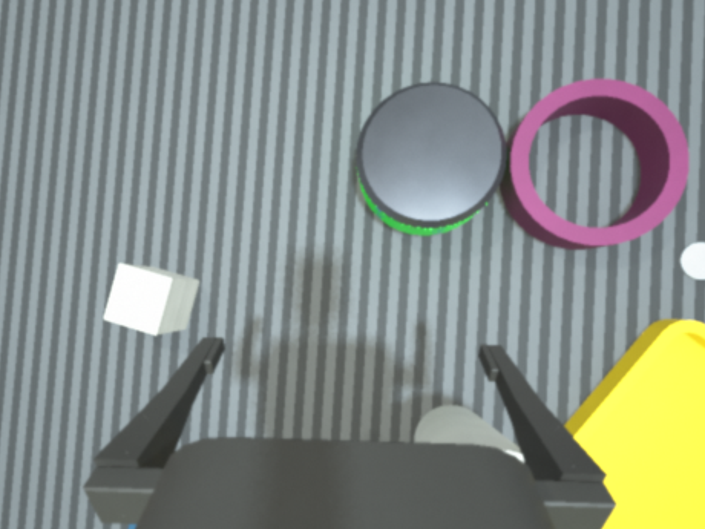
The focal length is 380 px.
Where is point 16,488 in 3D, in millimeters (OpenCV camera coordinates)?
(-236, 157, 259)

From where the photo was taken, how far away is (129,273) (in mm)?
226

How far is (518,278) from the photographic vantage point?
0.791ft

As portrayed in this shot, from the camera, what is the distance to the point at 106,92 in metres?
0.27

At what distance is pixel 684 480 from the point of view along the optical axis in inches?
8.75

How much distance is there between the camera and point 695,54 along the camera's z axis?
0.794 ft

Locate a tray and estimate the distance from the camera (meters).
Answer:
(667, 453), 0.224 meters

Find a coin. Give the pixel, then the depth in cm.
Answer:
(699, 261), 23.1 cm

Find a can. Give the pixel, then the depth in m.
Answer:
[429, 158], 0.216 m

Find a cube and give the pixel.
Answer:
[150, 299]

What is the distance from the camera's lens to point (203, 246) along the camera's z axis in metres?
0.26

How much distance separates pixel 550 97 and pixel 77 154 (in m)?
0.32

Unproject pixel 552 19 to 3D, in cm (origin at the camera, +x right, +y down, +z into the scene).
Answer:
(12.9, -15.7, 25.1)

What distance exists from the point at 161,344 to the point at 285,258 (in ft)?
0.34

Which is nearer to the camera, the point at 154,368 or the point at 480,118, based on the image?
the point at 480,118

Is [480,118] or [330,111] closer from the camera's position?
[480,118]

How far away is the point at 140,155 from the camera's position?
0.27 m

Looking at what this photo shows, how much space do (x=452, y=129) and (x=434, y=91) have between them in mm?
25

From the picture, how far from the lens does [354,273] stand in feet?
0.82

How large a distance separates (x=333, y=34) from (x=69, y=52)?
0.633 ft
